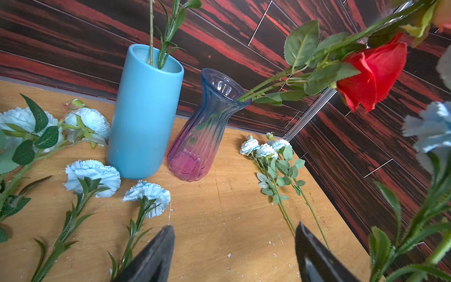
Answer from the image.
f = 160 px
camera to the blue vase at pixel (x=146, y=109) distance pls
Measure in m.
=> That's 0.224 metres.
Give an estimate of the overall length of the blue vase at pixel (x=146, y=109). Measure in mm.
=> around 219 millimetres
